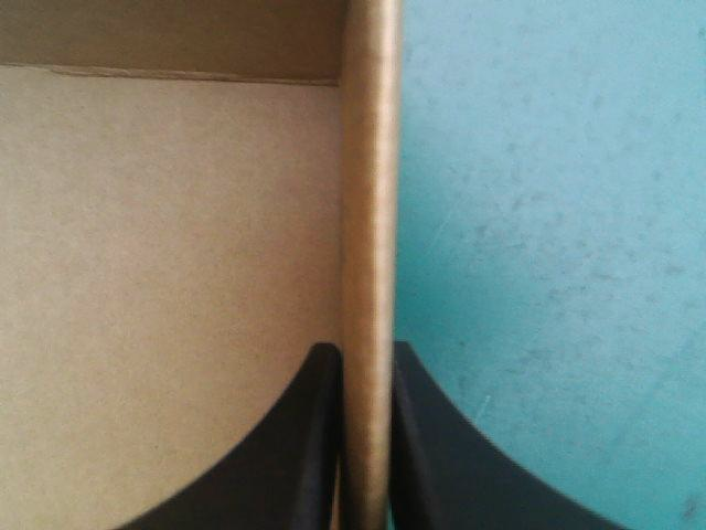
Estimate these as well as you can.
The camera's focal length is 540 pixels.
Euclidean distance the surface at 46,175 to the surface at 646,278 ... 18 cm
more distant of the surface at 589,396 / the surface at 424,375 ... the surface at 589,396
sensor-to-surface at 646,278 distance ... 16 cm
